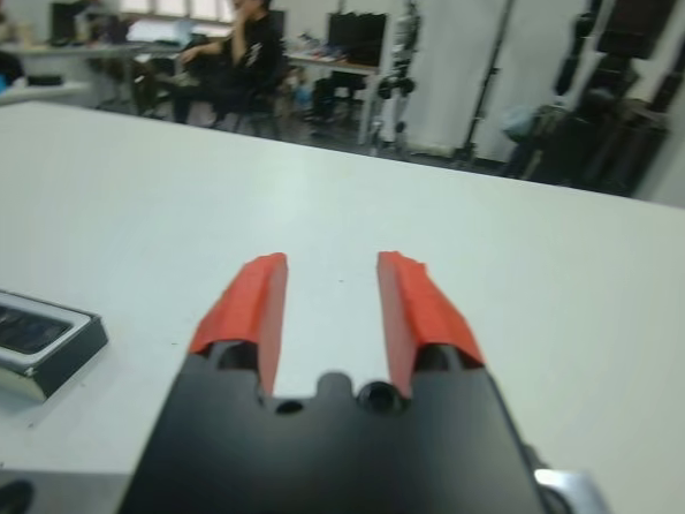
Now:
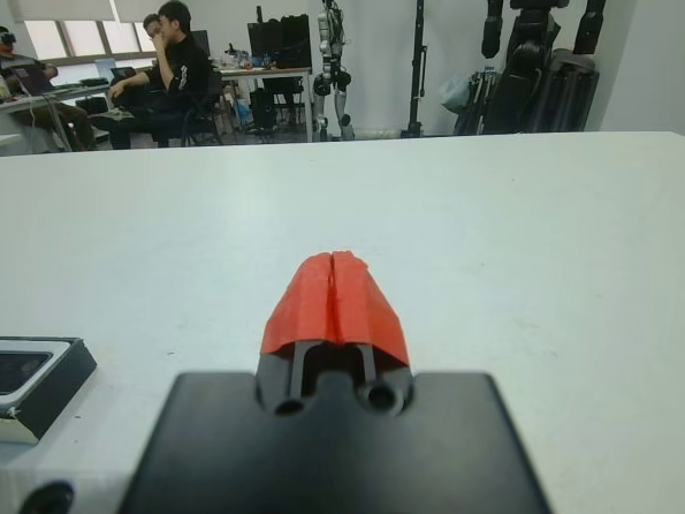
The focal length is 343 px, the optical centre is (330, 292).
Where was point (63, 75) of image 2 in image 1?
[141, 30]
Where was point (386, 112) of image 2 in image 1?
[443, 126]
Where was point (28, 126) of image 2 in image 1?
[99, 72]
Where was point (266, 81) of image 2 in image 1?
[332, 73]
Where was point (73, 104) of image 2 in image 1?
[144, 61]
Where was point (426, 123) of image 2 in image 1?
[482, 146]
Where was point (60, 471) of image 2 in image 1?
[58, 434]
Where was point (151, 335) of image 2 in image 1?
[162, 322]
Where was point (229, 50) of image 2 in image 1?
[303, 35]
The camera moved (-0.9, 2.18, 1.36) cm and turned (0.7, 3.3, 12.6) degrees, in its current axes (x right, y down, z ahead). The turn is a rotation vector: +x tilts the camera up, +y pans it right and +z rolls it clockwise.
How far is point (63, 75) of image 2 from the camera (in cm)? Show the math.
In image 1: (141, 30)
Lens distortion: small
Corrected for the turn = (141, 30) rotated by (-0.7, -3.3, -12.6) degrees = (62, 77)
Shift in y = 77 - 75 = 2 px, too small to triangulate
Depth ≈ 274.0 cm
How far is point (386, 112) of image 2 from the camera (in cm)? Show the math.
In image 1: (443, 126)
Lens distortion: small
Corrected for the turn = (443, 126) rotated by (-0.7, -3.3, -12.6) degrees = (384, 115)
Shift in y = 115 - 112 = 3 px, too small to triangulate
Depth ≈ 259.9 cm
